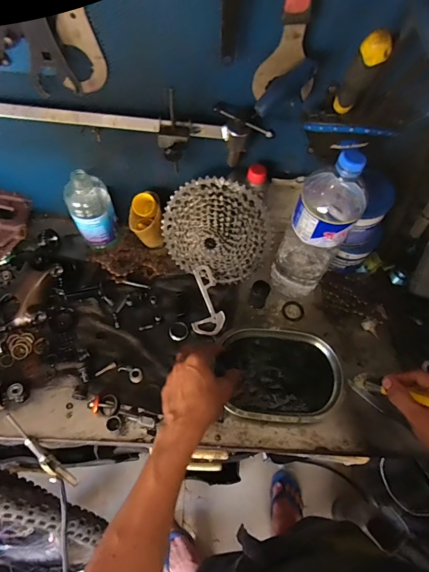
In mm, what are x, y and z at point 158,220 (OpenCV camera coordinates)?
(-102, -119, 656)

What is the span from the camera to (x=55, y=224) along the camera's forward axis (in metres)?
0.733

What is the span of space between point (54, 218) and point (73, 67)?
33.5cm

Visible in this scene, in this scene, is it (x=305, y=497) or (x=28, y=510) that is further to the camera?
(x=305, y=497)

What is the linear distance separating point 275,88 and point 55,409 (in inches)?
22.18

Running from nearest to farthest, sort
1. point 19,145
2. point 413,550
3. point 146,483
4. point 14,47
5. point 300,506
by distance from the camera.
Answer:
1. point 146,483
2. point 14,47
3. point 19,145
4. point 413,550
5. point 300,506

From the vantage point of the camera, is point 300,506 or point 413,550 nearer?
point 413,550

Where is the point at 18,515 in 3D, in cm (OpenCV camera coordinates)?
(-38.8, 45.4, 71.6)

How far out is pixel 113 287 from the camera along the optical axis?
669mm

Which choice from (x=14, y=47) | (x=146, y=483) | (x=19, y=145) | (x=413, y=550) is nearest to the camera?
(x=146, y=483)

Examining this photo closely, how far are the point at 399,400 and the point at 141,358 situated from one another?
0.396 m

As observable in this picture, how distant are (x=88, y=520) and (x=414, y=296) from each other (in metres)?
0.826

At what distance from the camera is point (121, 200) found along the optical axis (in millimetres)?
671

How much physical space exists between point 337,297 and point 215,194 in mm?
302

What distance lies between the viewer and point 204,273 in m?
0.671

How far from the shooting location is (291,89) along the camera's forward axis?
0.451 meters

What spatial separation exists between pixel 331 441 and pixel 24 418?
485mm

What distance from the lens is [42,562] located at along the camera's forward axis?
3.454 feet

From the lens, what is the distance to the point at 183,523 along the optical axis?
1.216 m

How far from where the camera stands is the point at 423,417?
45.3 centimetres

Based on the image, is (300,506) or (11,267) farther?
(300,506)

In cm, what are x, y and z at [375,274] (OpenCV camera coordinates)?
(30.7, -2.1, 69.1)

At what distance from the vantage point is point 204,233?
0.605 m
